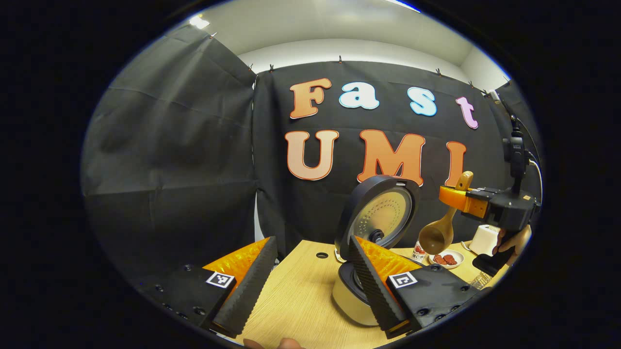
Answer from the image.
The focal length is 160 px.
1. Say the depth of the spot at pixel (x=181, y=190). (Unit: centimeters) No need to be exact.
Approximately 44 centimeters
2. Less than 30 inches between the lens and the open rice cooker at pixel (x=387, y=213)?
Yes
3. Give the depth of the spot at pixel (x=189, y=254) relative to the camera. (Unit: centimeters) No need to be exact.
Approximately 43 centimeters
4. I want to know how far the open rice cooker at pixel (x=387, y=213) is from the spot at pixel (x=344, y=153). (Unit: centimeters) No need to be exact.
Approximately 49 centimeters
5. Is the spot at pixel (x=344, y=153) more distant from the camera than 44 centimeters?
Yes
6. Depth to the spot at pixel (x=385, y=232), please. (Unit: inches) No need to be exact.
Approximately 13 inches
